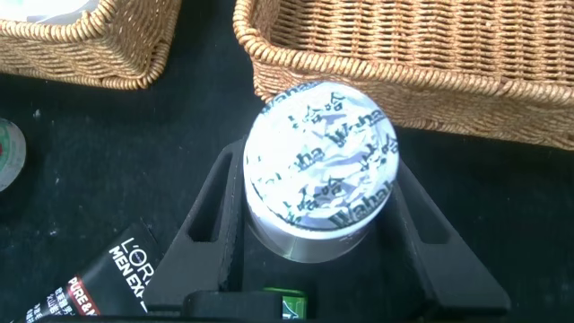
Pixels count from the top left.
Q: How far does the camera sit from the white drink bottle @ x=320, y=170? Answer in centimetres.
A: 8.4 centimetres, roughly.
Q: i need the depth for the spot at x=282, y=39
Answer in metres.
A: Looks like 0.213 metres.
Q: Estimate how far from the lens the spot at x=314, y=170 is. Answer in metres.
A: Roughly 0.084 metres.
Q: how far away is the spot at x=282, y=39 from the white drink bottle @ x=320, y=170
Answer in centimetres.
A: I'd say 16.0 centimetres.
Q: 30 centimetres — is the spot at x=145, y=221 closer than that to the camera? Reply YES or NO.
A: YES
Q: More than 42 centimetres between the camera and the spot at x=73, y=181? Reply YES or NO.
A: NO
